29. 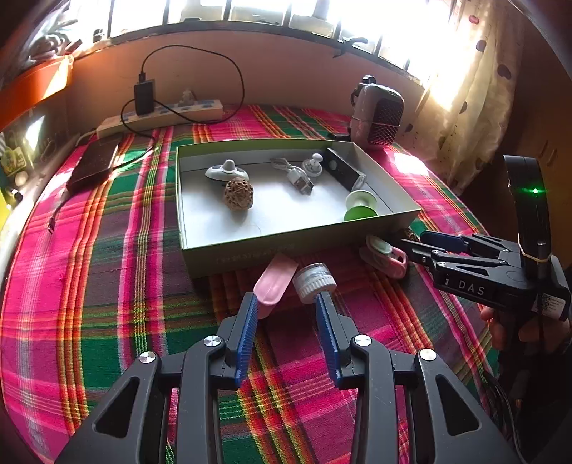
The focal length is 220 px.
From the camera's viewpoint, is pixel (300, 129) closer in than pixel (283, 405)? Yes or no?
no
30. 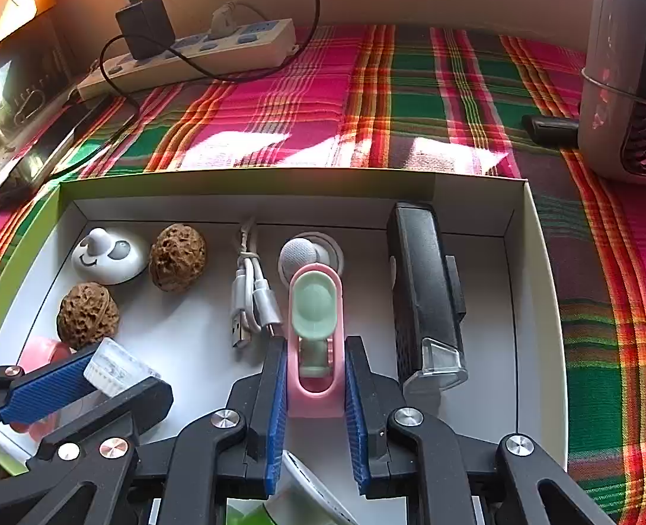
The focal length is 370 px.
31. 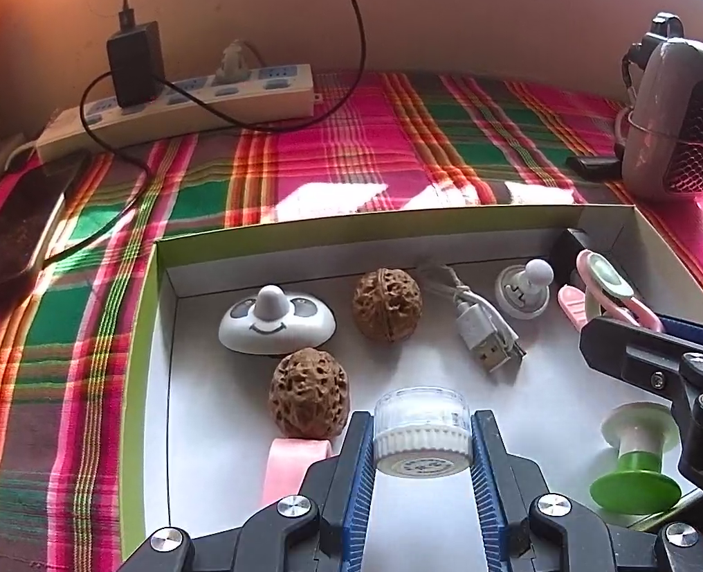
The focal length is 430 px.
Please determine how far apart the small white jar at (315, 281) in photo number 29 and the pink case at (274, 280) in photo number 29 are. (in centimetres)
about 2.6 centimeters
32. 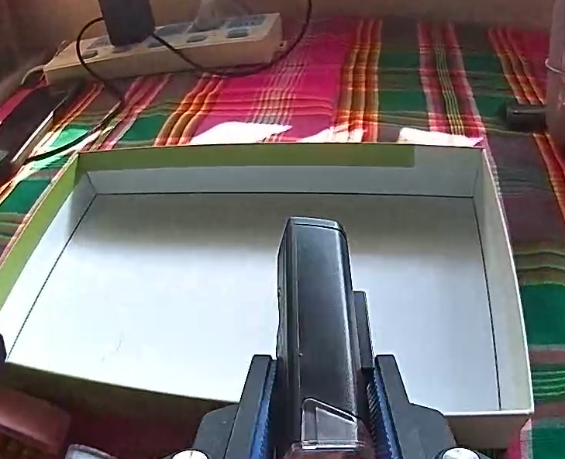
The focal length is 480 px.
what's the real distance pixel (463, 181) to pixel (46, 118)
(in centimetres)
about 34.7 centimeters
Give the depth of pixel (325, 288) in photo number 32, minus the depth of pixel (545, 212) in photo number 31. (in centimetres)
-7.2 centimeters
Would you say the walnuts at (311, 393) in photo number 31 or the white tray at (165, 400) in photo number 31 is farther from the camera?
the white tray
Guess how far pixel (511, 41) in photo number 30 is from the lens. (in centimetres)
about 29.4 centimeters
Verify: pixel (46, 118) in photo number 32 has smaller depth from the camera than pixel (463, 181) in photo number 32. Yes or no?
no
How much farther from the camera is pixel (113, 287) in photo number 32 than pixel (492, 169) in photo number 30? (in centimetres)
6.2 centimeters
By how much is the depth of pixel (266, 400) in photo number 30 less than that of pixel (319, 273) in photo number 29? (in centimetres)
5.9 centimeters
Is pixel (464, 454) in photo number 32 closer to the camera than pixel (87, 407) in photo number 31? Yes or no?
yes
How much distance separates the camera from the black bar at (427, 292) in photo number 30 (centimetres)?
about 11.2 centimeters
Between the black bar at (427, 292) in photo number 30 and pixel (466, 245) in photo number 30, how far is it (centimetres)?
about 5.1 centimeters
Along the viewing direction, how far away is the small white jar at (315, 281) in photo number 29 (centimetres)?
about 14.0 centimeters
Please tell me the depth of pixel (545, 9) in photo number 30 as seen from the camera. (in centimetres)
about 26.6 centimeters
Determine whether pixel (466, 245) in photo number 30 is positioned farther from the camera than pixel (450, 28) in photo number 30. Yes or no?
no
